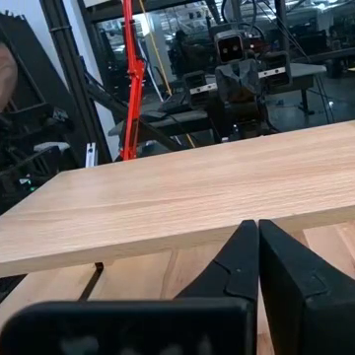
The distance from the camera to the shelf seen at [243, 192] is 23.3 centimetres.
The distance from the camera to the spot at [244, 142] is 35.9 centimetres.
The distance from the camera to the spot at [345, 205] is 18.2 centimetres.
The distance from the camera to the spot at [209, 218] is 20.9 centimetres.
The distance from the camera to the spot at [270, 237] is 8.5 centimetres.
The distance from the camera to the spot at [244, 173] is 26.9 centimetres.
